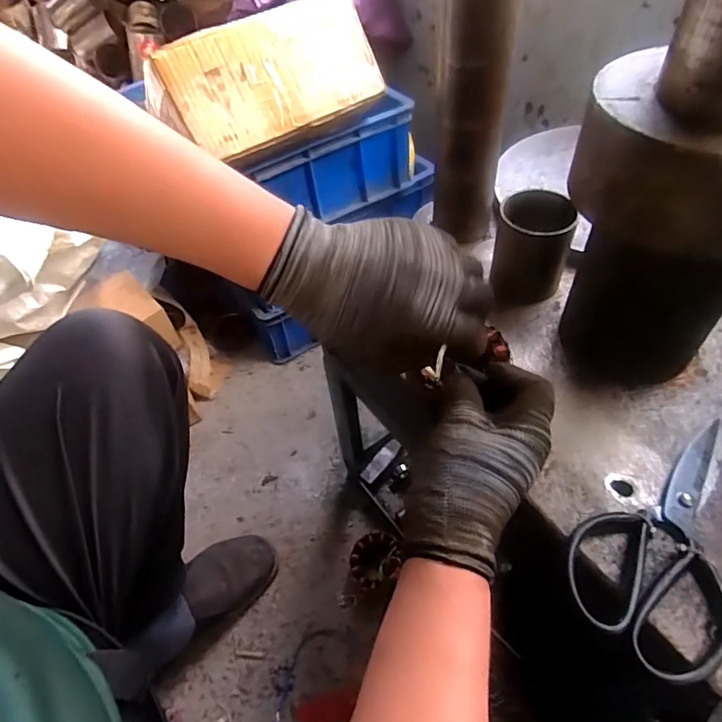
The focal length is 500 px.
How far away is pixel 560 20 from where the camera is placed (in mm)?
1000

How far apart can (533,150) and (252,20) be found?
15.79 inches

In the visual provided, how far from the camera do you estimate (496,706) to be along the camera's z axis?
66.9 centimetres

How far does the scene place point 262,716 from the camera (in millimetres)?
683

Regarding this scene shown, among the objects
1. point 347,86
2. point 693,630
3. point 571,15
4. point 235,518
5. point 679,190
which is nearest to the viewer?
point 679,190

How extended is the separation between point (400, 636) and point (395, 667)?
0.048ft

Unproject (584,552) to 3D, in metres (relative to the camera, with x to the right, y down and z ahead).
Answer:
(0.157, 0.134, 0.355)

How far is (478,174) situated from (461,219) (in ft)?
0.168

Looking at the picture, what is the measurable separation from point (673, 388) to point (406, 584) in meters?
0.295

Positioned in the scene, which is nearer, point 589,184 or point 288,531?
point 589,184

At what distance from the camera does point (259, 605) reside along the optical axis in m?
0.768

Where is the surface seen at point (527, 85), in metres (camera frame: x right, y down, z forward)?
(0.367, -0.607, 1.104)

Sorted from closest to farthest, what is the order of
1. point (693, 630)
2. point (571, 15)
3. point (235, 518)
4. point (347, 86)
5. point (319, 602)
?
point (693, 630) < point (347, 86) < point (319, 602) < point (235, 518) < point (571, 15)

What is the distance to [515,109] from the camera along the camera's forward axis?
114.6cm

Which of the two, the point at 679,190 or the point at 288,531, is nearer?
the point at 679,190

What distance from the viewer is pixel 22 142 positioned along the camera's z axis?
25.0 centimetres

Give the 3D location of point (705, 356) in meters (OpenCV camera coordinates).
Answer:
(0.307, -0.004, 0.450)

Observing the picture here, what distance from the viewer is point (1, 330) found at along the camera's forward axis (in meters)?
0.684

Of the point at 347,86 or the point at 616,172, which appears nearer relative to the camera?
the point at 616,172

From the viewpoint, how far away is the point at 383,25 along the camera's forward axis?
118.3 cm

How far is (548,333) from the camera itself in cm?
47.9

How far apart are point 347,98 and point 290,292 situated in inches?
19.43

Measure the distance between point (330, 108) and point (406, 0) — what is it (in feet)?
2.684
